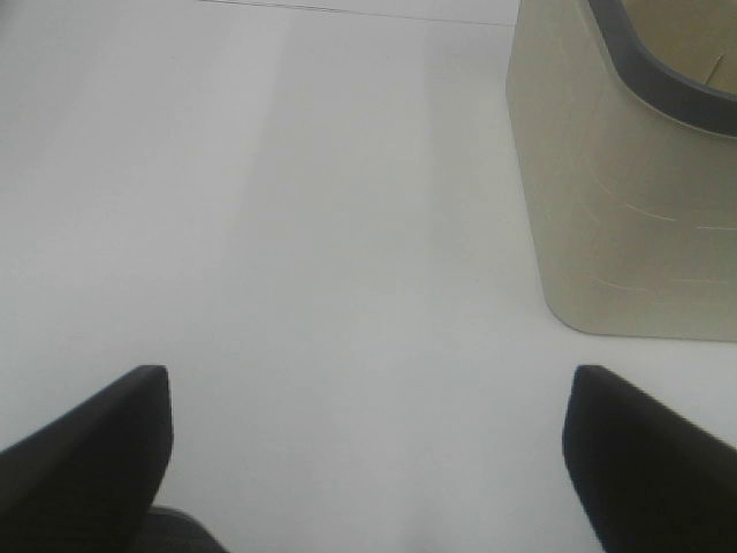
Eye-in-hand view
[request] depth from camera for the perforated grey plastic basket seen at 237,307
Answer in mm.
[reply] I can't tell, because I don't see any perforated grey plastic basket.
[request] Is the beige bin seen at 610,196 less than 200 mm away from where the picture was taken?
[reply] No.
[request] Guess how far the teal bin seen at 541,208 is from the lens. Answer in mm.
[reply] I don't see the teal bin anywhere in the frame.
